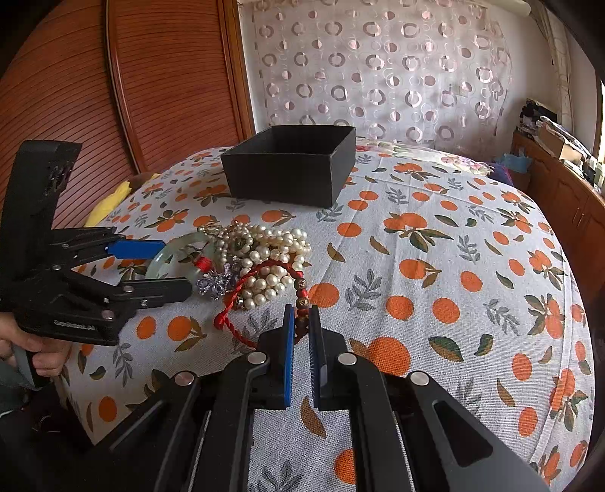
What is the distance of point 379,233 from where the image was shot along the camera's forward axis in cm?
19.8

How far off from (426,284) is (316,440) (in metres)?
0.126

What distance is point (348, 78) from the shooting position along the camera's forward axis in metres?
1.528

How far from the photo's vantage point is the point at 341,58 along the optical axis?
1.417m

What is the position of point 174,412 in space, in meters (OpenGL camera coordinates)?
(-0.036, -0.045, -0.048)

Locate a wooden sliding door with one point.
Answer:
[132,83]

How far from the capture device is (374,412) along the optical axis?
0.167ft

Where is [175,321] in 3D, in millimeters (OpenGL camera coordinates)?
(-93, -49, -149)

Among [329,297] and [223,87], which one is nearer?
[329,297]

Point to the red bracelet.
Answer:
[265,273]

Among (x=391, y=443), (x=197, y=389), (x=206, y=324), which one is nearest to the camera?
(x=391, y=443)

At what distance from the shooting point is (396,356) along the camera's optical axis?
0.118 metres

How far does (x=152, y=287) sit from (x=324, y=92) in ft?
7.109

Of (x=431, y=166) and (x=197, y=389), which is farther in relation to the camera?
(x=431, y=166)

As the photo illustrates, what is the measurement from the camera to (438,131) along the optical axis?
1.525 meters

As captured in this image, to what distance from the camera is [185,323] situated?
0.148 metres

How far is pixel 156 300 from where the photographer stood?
0.127m

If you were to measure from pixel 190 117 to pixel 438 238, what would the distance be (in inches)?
45.64

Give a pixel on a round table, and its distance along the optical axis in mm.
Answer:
[454, 265], 161 mm

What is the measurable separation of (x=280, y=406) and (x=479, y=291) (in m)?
0.163
